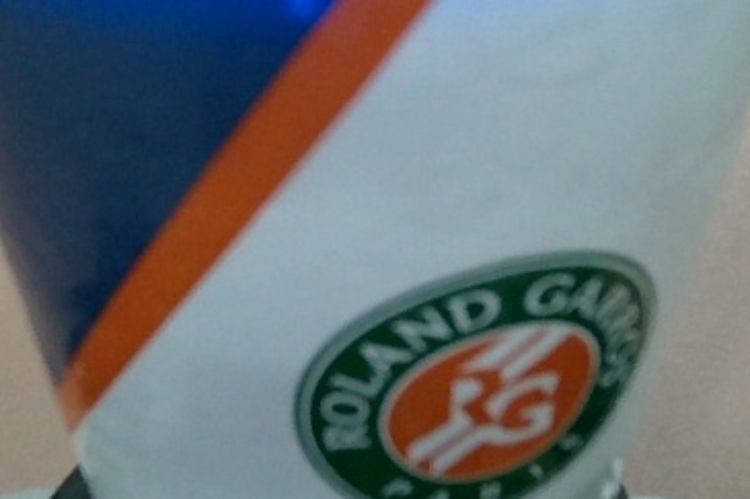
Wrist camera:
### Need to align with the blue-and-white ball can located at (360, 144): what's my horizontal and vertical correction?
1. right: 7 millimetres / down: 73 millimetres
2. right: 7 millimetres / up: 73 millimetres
2

